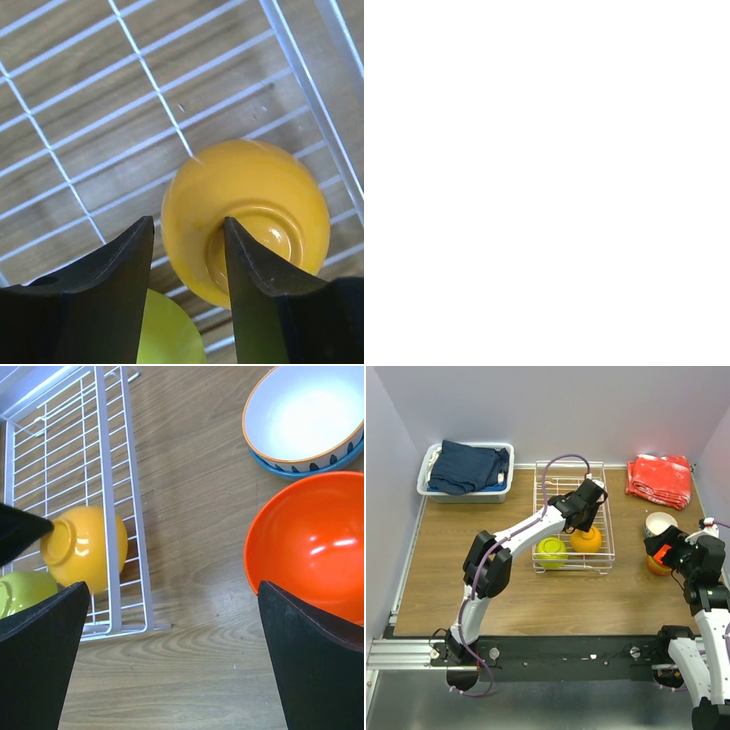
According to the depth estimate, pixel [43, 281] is eight centimetres from the camera.
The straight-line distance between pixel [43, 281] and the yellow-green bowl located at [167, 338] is fourteen centimetres.
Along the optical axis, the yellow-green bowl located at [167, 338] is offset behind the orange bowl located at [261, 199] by four centimetres.
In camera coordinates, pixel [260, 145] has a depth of eighteen centimetres.
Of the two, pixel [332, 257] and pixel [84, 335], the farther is pixel [332, 257].
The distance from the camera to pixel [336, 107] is twenty-four centimetres.
